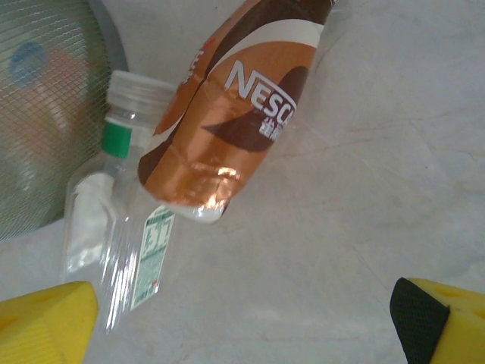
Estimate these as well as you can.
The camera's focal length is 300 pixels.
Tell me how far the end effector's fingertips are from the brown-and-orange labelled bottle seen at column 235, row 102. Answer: approximately 0.078 m
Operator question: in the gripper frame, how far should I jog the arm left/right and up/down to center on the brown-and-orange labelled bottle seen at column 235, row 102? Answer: 0.003 m to the left, 0.047 m up
